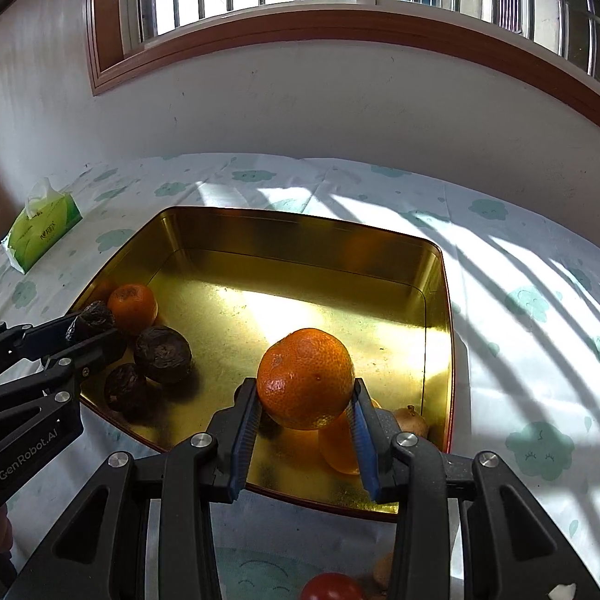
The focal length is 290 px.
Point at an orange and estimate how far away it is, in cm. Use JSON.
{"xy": [305, 374], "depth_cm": 9.8}
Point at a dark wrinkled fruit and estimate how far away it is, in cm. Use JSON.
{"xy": [162, 355], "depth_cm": 15.6}
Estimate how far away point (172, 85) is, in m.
0.461
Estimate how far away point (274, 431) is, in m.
0.152
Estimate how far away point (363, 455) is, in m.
0.084
